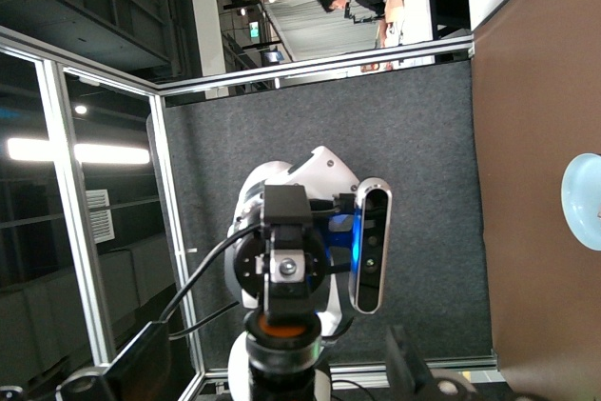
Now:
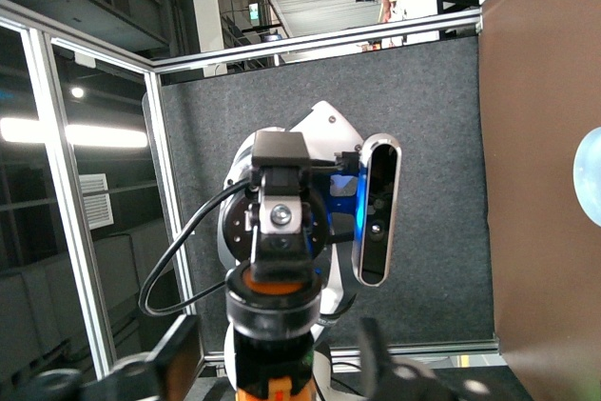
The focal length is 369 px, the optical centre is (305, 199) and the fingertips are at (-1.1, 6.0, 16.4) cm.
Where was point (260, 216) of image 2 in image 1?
[270, 267]
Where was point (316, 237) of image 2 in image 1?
[316, 272]
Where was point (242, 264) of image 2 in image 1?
[257, 308]
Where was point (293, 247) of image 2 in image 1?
[298, 293]
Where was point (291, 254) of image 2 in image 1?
[297, 301]
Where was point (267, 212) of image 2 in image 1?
[277, 265]
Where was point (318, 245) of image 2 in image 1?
[318, 279]
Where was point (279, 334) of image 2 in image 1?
[287, 369]
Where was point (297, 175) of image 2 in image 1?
[300, 231]
